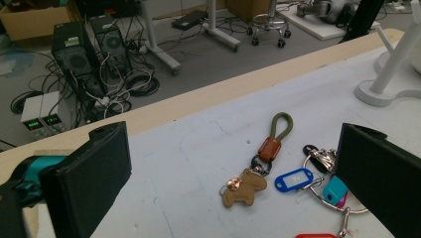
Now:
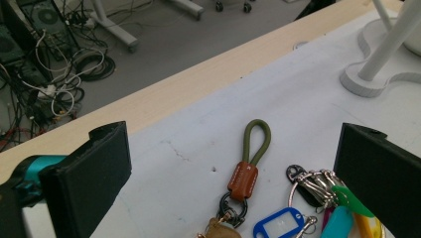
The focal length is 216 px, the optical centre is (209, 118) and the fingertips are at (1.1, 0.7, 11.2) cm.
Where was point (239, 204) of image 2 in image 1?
[266, 164]
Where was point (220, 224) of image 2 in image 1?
[251, 172]
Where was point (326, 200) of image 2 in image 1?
[332, 168]
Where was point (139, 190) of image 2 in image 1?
[194, 149]
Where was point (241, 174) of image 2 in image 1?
[268, 143]
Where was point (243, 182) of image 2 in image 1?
[269, 148]
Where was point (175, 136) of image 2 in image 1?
[220, 118]
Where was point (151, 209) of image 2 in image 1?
[202, 160]
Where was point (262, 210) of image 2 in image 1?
[282, 170]
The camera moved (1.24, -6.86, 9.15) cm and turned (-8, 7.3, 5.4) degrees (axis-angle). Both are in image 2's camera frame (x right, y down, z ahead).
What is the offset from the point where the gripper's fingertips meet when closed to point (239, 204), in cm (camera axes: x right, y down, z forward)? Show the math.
Match in image 1: (266, 164)
Lens distortion: small
With the camera's turn undone = (266, 164) rotated by (8, -7.3, -5.4) degrees = (239, 128)
Disparity in y = 128 - 204 = -76 px
Pixels from centre = 128 - 118 = 10 px
Depth = (focal length * move down - pixels from centre * move ahead) / disparity = (216 * (-6.86) - 10 * 9.15) / (-76) = (-1481.76 - 91.5) / (-76) = -1573.26 / (-76) = 20.7 cm
Right of the camera: about 2.9 cm
Down from the camera: about 8.4 cm
From the fingertips = (right, down, depth) - fingertips = (2.9, 8.4, 20.7) - (1.1, 0.7, 11.2) = (1.8, 7.7, 9.5) cm
If I closed now, would that point be between the fingertips? no
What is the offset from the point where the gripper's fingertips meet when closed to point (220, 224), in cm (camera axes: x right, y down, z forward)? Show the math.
Match in image 1: (251, 172)
Lens distortion: small
With the camera's turn undone = (251, 172) rotated by (8, -7.3, -5.4) degrees = (226, 137)
Disparity in y = 137 - 224 = -87 px
Pixels from centre = 137 - 118 = 19 px
Depth = (focal length * move down - pixels from centre * move ahead) / disparity = (216 * (-6.86) - 19 * 9.15) / (-87) = (-1481.76 - 173.85) / (-87) = -1655.61 / (-87) = 19.0 cm
Right of the camera: about 1.0 cm
Down from the camera: about 9.5 cm
From the fingertips = (right, down, depth) - fingertips = (1.0, 9.5, 19.0) - (1.1, 0.7, 11.2) = (-0.1, 8.8, 7.8) cm
If I closed now, would that point be between the fingertips? no
